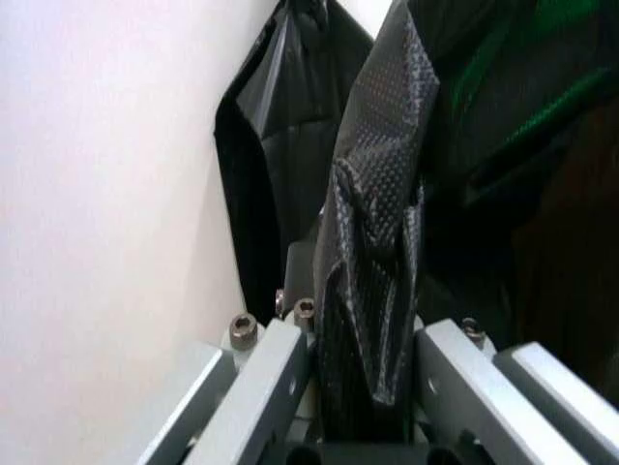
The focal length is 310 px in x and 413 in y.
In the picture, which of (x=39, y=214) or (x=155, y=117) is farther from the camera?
(x=155, y=117)

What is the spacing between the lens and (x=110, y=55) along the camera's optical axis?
0.269 meters

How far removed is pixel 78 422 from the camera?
268 mm

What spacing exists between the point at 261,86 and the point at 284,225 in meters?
0.107

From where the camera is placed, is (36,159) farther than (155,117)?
No

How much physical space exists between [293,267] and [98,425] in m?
0.265

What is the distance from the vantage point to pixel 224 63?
339 millimetres

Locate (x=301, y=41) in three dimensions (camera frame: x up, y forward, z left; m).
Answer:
(0.173, 0.371, 0.009)

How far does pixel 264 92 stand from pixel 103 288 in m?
0.200

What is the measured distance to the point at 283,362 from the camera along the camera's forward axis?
7.7 centimetres

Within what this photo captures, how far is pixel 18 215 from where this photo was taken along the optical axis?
236 millimetres

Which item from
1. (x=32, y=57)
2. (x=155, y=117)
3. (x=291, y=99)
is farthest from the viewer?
(x=291, y=99)

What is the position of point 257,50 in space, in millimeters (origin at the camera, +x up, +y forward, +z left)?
(154, 349, 57)

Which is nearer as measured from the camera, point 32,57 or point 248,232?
point 32,57

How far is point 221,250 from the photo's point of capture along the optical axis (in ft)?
1.144

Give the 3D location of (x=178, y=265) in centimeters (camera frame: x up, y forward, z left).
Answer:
(-2.3, 31.8, 13.2)

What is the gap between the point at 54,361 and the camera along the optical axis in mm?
255

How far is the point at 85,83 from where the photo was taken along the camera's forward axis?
0.847ft

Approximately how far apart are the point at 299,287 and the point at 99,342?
24.8cm

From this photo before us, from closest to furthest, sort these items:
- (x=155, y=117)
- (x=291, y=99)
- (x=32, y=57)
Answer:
(x=32, y=57) < (x=155, y=117) < (x=291, y=99)

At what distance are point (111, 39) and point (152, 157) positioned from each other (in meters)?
0.080

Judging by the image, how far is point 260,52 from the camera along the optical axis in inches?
13.74

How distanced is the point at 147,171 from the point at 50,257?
0.091 metres
